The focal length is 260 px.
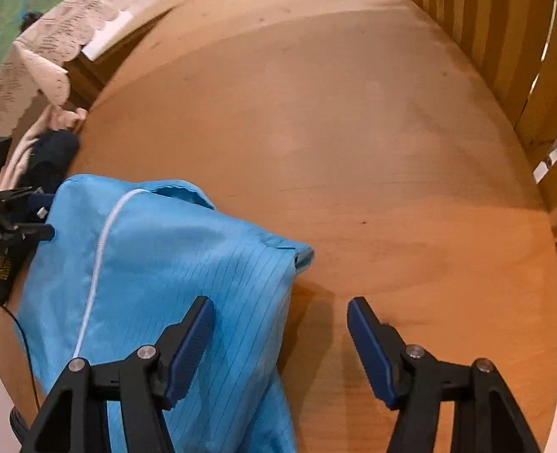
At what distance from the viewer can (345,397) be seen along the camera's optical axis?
0.411 feet

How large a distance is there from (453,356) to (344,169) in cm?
14.9

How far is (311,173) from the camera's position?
7.50 inches

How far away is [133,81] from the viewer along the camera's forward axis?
42.0 centimetres

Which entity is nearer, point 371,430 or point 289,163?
point 371,430

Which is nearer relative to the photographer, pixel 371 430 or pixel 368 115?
pixel 371 430

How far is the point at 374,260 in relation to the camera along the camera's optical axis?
0.502ft

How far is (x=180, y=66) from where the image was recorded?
35.5 cm

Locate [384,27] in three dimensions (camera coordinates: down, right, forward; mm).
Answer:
(-258, 136, 239)

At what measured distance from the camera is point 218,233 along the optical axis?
5.06 inches

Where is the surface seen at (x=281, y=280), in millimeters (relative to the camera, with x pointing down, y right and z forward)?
(24, 1, 113)

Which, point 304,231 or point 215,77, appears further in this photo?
point 215,77

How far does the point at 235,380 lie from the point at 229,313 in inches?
1.23

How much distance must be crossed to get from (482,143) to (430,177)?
0.210ft

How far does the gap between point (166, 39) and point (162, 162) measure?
1.553 ft

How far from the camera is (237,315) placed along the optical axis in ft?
0.360

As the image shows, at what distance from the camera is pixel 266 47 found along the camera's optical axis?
0.287 metres

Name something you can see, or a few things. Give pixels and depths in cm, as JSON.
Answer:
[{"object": "table", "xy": [384, 129], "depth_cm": 18.4}]
